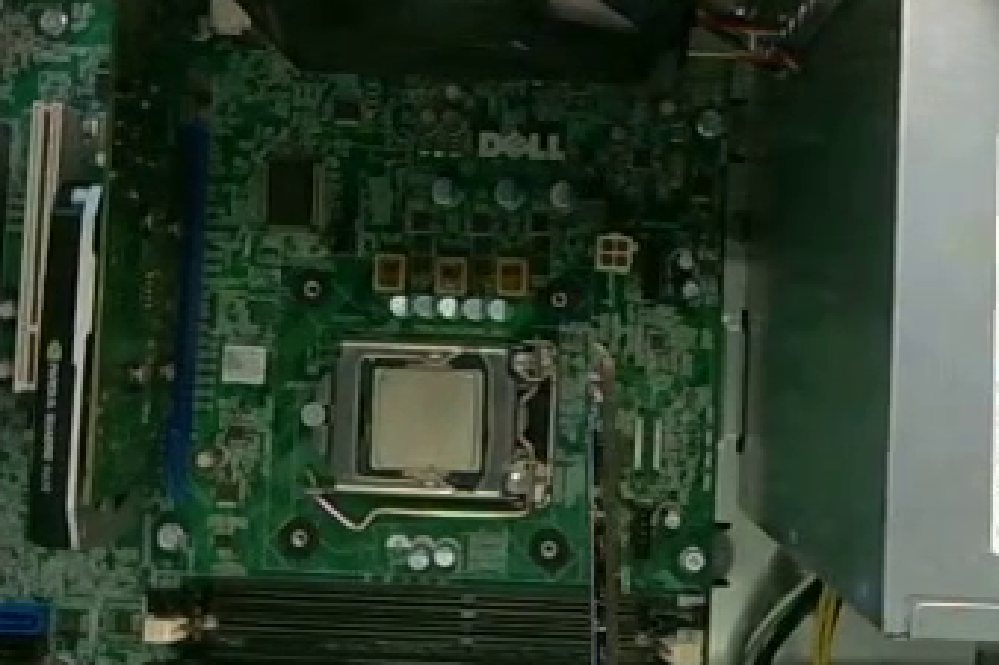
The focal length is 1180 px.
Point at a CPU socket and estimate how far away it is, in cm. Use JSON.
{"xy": [438, 424], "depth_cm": 34.8}
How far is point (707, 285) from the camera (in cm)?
35.8
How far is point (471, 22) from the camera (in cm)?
26.7
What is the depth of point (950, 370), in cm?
21.5
